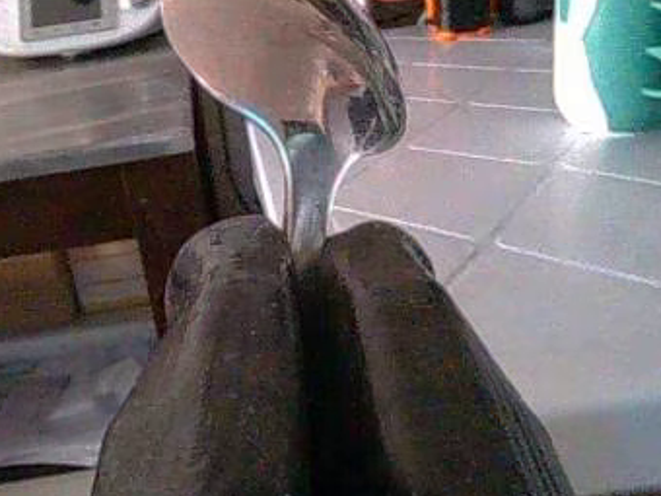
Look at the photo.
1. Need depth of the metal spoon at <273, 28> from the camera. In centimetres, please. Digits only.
12.0
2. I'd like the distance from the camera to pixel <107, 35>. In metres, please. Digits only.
0.925
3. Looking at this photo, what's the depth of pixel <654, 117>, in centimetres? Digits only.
47.5
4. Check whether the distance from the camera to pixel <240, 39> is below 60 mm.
no
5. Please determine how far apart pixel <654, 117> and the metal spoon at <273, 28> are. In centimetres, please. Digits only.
40.7
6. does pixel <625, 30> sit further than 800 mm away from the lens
no
